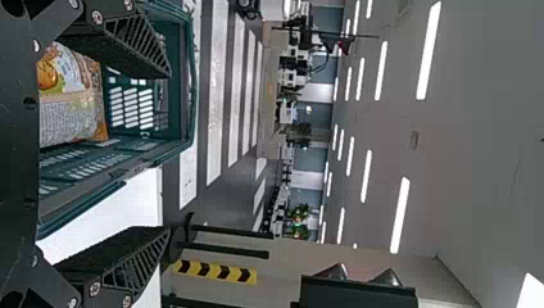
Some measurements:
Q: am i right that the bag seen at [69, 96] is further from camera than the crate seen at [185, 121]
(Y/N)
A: N
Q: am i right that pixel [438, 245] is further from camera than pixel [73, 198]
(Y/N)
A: Y
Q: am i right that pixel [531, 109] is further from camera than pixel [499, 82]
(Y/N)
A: N
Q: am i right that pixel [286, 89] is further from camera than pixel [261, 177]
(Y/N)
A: Y
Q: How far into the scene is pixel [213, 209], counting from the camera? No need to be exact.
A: 3.8 meters
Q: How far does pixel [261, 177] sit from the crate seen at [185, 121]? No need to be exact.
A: 7.6 meters
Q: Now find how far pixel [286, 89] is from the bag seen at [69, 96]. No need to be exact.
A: 10.0 meters
